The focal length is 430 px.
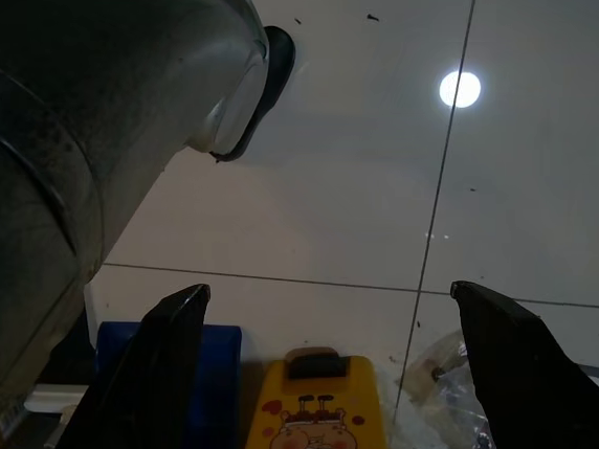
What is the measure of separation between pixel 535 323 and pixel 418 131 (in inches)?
22.17

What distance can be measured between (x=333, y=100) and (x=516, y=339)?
55.7cm

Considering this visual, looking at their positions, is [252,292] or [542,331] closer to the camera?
[542,331]

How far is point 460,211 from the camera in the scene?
25.39 inches

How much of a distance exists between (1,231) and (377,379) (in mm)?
718

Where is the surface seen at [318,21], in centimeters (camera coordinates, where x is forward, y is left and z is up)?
(57.2, -2.6, 27.8)

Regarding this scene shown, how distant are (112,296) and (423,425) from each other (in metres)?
0.596

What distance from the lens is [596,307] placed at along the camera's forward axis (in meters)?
0.671

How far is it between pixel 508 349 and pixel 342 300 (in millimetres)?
621

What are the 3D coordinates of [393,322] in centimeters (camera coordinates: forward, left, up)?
(70.4, -15.5, -16.4)

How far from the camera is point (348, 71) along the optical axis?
1.933 ft

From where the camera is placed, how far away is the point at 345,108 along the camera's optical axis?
1.988 feet

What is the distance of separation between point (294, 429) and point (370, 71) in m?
0.516

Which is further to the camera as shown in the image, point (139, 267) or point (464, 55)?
point (139, 267)

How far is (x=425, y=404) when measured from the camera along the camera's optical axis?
65.9cm

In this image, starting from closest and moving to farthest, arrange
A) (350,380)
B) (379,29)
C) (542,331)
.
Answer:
(542,331) < (379,29) < (350,380)

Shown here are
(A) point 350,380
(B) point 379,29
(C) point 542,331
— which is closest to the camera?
(C) point 542,331

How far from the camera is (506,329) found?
87 millimetres

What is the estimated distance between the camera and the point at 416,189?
2.093 ft

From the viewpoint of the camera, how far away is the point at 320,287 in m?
0.693

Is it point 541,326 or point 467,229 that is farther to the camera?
point 467,229

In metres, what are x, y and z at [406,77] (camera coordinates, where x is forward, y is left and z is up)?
(0.590, -0.150, 0.206)

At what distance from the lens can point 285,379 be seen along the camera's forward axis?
697 millimetres
